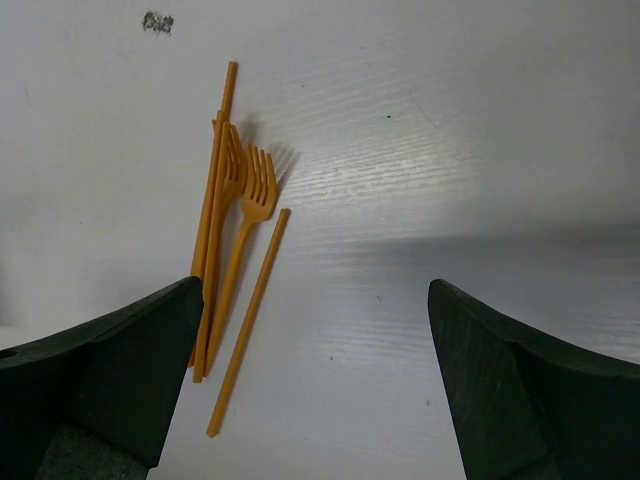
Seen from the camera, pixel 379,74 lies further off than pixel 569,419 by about 5in.
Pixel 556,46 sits 6in from the camera.
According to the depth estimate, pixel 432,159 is 7in from the camera.
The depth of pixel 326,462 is 10in.
